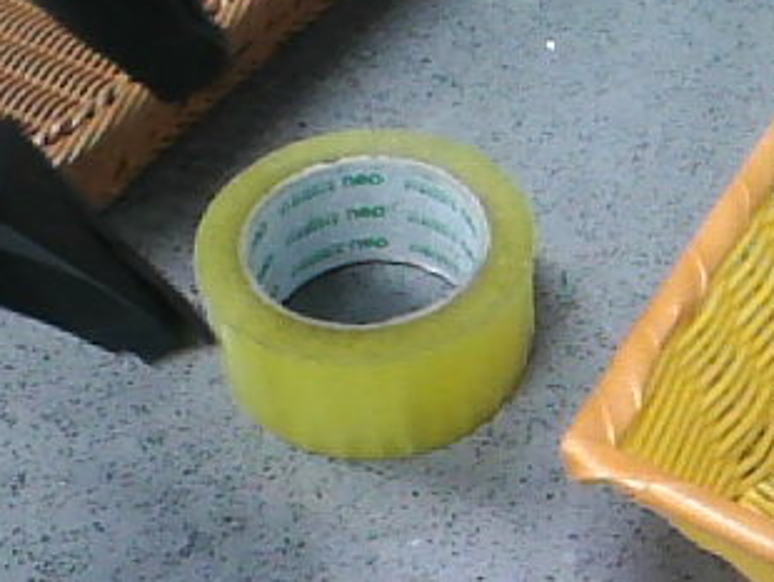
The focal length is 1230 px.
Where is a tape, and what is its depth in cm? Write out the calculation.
Position in the image: (395, 388)
Endpoints: (203, 294), (533, 294)
Size in the image = 533 - 203 = 330 px
Actual size: about 10.4 cm
Distance = focal length * actual size / size in the image = 1230 * 10.4 / 330 = 38.8 cm
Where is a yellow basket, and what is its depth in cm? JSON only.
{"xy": [695, 415], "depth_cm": 34.3}
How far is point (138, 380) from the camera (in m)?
0.43
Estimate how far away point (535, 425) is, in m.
0.41
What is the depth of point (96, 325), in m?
0.28
